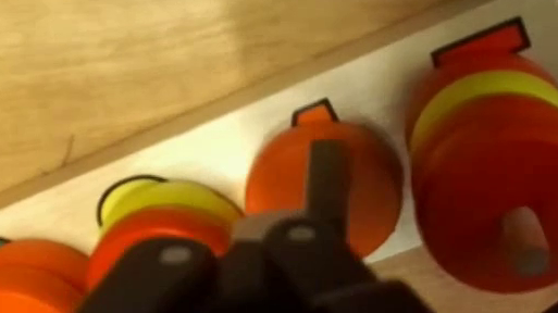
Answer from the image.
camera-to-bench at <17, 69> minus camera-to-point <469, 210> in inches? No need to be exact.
2 inches
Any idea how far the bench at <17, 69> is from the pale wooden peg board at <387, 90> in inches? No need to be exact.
4 inches
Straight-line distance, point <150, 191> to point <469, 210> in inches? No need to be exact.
3 inches
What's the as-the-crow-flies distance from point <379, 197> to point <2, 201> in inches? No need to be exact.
4 inches
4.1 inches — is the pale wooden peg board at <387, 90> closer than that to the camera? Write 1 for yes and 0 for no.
0
